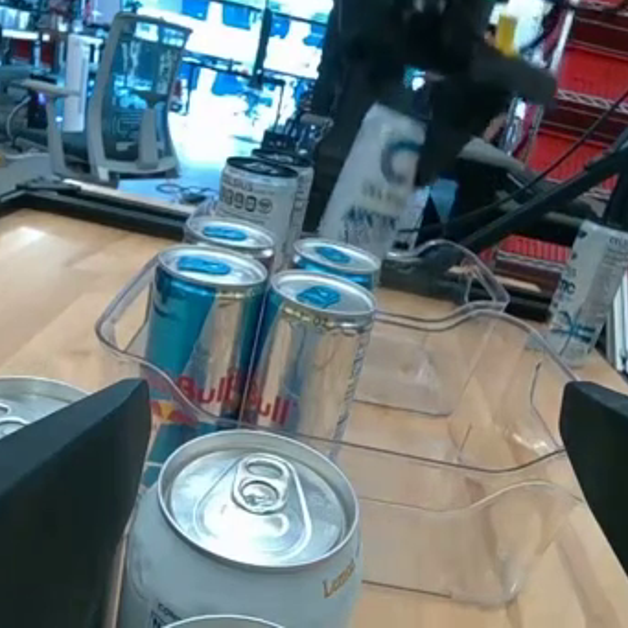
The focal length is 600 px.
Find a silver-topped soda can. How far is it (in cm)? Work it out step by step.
Position in the image: (317, 314)
Edge pixels: (257, 342), (361, 365)
Apparent size = √((361 - 257)² + (365 - 342)²) = 107 px
True size ≈ 5.2 cm
Depth = focal length × true size / apparent size = 600 × 5.2 / 107 = 29.2 cm
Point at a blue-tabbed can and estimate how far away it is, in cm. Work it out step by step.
Position in the image: (207, 280)
Edge pixels: (148, 360), (247, 376)
Apparent size = √((247 - 148)² + (376 - 360)²) = 100 px
True size ≈ 4.8 cm
Depth = focal length × true size / apparent size = 600 × 4.8 / 100 = 28.8 cm
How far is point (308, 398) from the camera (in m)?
0.287
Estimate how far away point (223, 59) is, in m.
3.474
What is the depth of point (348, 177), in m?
0.417
